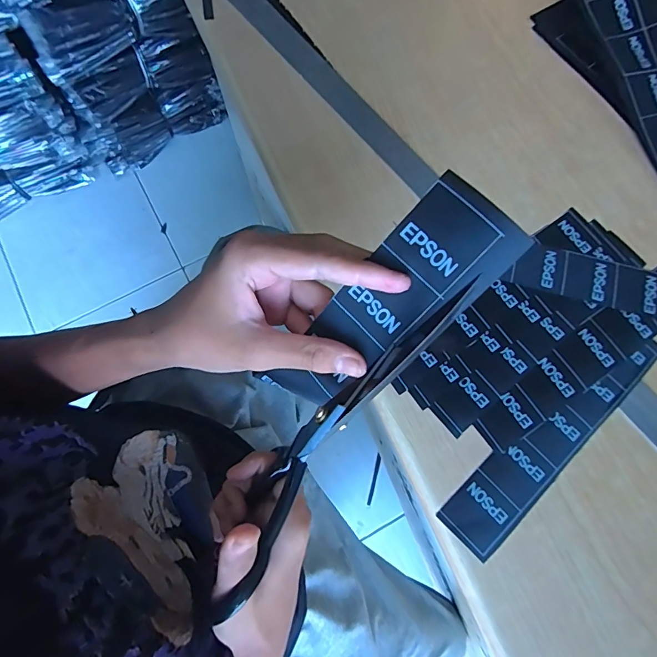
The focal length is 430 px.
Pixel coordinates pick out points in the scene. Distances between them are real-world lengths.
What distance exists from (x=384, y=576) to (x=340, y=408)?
1.452ft

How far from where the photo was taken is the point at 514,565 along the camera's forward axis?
28.7 centimetres

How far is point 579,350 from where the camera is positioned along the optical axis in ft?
1.065

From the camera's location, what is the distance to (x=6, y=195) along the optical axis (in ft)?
3.585

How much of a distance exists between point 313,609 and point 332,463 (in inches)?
23.29

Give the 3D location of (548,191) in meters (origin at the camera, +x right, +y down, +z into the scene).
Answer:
(0.184, -0.115, 0.360)

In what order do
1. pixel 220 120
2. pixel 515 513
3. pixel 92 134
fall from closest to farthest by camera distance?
pixel 515 513 → pixel 92 134 → pixel 220 120

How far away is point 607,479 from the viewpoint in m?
0.302

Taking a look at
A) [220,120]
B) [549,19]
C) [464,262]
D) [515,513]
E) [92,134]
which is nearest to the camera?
[464,262]

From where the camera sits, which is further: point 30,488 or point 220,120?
point 220,120

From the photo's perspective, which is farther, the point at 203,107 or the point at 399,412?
the point at 203,107

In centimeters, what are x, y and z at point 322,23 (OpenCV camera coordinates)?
(-0.5, -28.2, 39.7)

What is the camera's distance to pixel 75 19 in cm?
81.4

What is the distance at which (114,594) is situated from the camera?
0.744ft

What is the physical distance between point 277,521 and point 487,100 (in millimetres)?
382

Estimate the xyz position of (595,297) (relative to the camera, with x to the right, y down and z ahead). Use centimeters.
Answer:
(20.9, -2.4, 33.6)

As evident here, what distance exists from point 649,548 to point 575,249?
0.222 metres

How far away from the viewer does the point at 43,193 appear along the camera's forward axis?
1.145 metres

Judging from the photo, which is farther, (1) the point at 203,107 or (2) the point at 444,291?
(1) the point at 203,107

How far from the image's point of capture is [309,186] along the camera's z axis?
15.00 inches

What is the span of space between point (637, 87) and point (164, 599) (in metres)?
0.538

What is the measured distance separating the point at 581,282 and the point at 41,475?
15.36 inches

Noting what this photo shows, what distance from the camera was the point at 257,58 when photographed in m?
0.384
